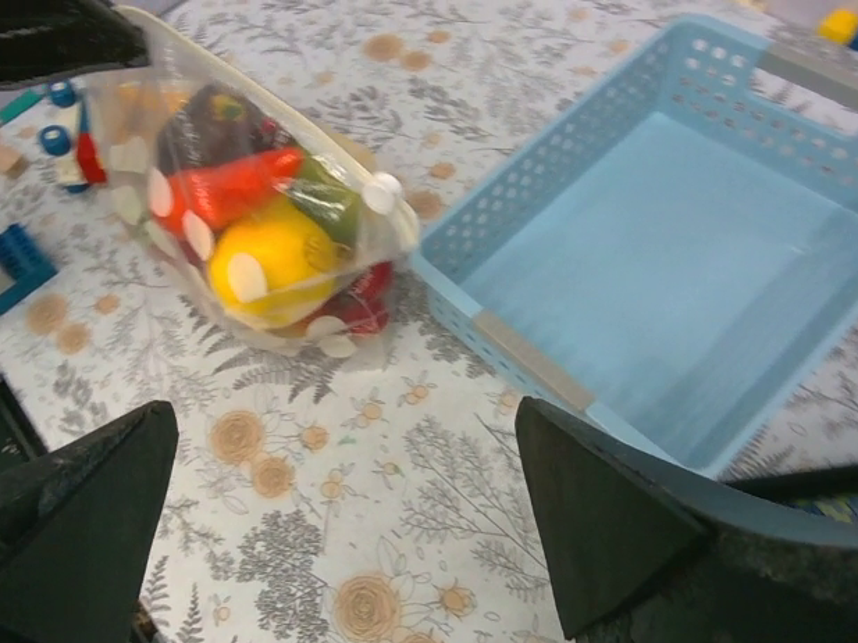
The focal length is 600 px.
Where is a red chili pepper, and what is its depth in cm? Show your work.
Position in the image: (225, 190)
Opposite edges: (223, 164), (235, 218)
Size in the image = √((235 - 223)² + (218 - 164)²) = 55 px
Actual size ≈ 2.8 cm
Depth = focal length × actual size / size in the image = 600 × 2.8 / 55 = 30.5 cm
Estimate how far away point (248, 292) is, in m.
0.32
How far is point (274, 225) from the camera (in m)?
0.30
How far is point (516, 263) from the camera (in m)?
0.46
